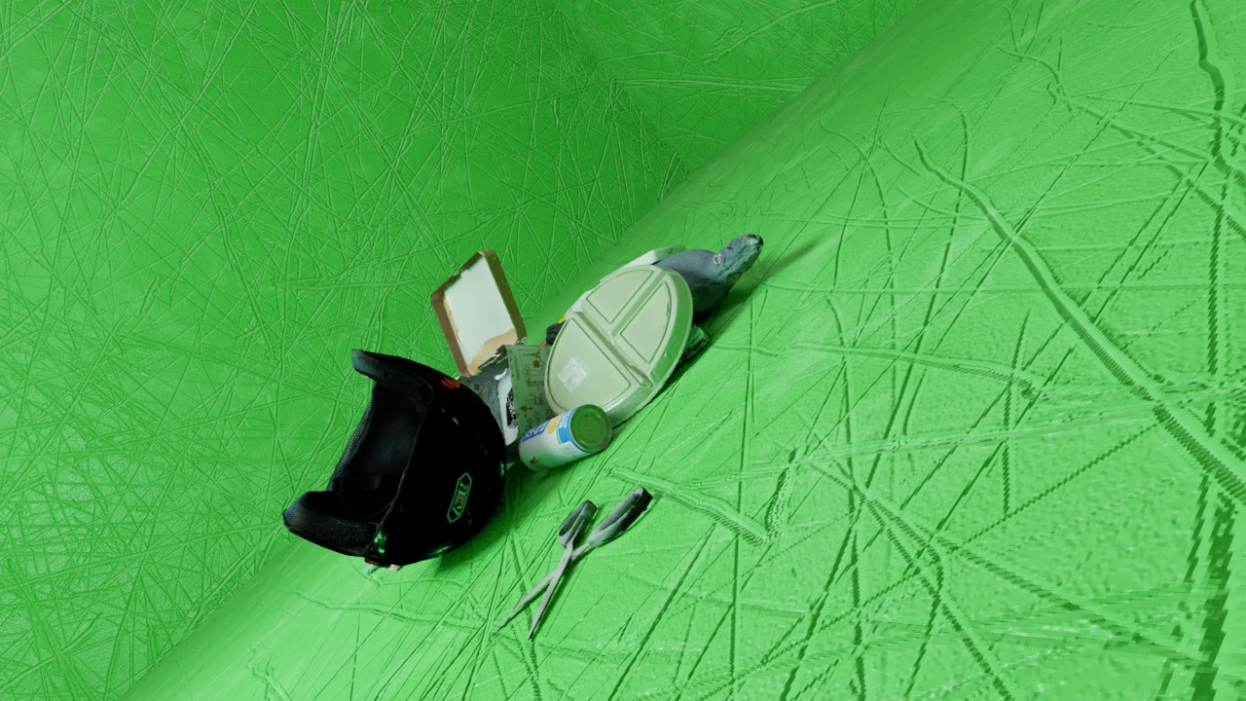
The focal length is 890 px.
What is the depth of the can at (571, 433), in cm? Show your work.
Edges: (519, 458), (610, 421)
Physical span parallel to the image plane: about 11.1 cm
Span in pixels = sqrt((610 - 519)^2 + (458 - 421)^2) = 98 px
Depth = focal length * physical span / span in pixels = 890 * 11.1 / 98 = 100.8 cm
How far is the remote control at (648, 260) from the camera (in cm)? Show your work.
Edges: (601, 278), (684, 249)
Physical span parallel to the image plane: about 12.3 cm
Span in pixels = sqrt((684 - 601)^2 + (278 - 249)^2) = 88 px
Depth = focal length * physical span / span in pixels = 890 * 12.3 / 88 = 124.4 cm
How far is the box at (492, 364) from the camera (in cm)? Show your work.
Edges: (455, 273), (540, 424)
Physical span parallel to the image plane: about 23.4 cm
Span in pixels = sqrt((540 - 455)^2 + (424 - 273)^2) = 173 px
Depth = focal length * physical span / span in pixels = 890 * 23.4 / 173 = 120.4 cm
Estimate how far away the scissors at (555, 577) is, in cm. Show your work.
Edges: (651, 496), (527, 636)
Physical span parallel to the image plane: about 15.1 cm
Span in pixels = sqrt((651 - 527)^2 + (636 - 496)^2) = 187 px
Depth = focal length * physical span / span in pixels = 890 * 15.1 / 187 = 71.9 cm
